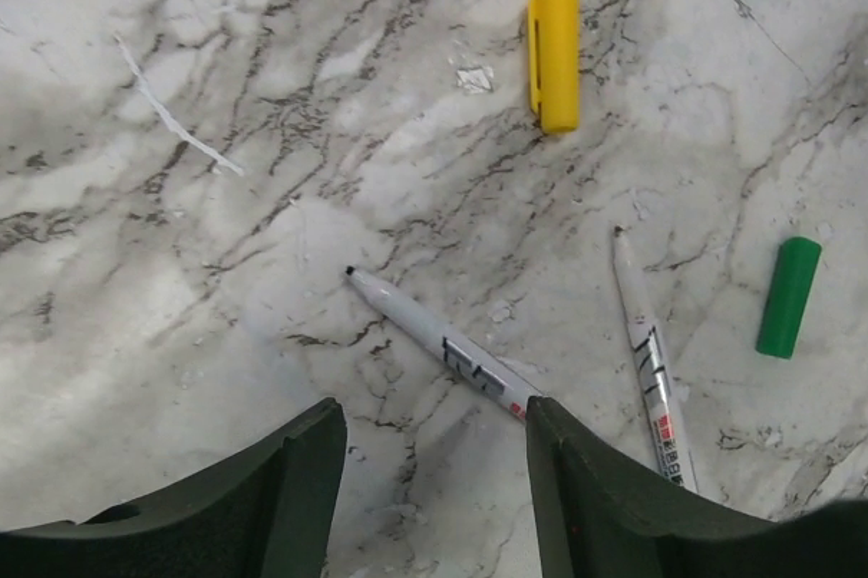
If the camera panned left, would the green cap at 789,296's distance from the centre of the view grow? yes
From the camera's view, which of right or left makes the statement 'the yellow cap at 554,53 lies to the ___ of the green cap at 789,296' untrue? right
